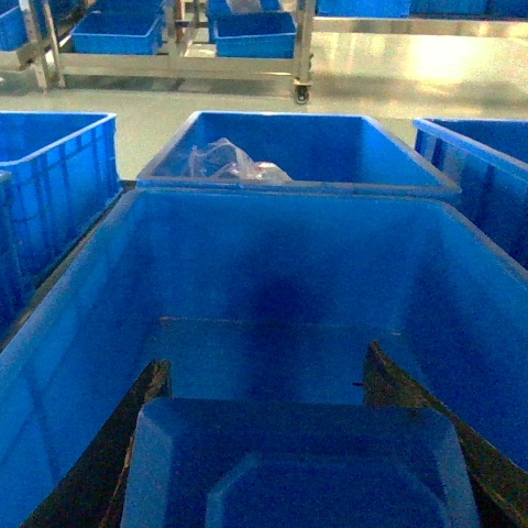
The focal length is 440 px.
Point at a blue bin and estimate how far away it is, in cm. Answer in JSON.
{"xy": [307, 464], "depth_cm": 5.8}
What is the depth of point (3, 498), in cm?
19.8
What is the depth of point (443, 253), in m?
0.402
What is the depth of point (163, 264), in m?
0.483
